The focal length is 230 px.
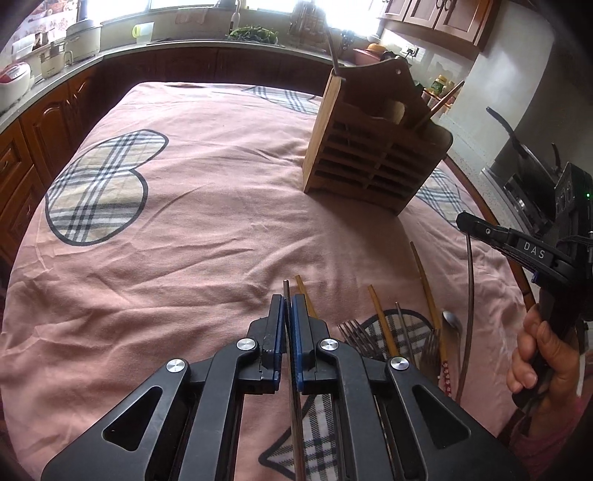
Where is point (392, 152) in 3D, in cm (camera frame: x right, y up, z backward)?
(11.6, 9.7, -21.4)

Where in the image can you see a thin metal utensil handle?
(286, 292)

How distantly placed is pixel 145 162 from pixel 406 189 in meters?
0.33

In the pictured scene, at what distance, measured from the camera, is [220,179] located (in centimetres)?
24.0

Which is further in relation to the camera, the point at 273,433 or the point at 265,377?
the point at 273,433

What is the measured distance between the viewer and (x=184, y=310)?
149 mm

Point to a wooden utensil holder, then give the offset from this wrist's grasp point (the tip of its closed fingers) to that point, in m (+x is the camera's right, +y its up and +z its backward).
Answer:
(374,147), offset (0.094, 0.134, -0.082)

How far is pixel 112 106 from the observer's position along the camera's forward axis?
0.91 m

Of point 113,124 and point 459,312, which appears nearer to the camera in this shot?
point 459,312

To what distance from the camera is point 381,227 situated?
26.1cm

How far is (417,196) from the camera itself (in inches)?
13.29

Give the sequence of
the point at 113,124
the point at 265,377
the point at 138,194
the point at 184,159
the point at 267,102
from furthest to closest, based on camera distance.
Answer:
1. the point at 267,102
2. the point at 113,124
3. the point at 184,159
4. the point at 138,194
5. the point at 265,377

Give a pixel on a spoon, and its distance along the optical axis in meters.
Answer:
(451, 320), 0.199 meters

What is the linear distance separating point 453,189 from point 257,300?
477 mm

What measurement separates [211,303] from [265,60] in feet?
4.29

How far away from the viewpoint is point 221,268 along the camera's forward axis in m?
0.18

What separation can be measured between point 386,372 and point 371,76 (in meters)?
0.28

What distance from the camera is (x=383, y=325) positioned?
0.18 meters

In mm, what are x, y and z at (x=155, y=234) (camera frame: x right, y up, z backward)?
(-115, 8, -180)

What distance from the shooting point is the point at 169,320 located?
0.466ft
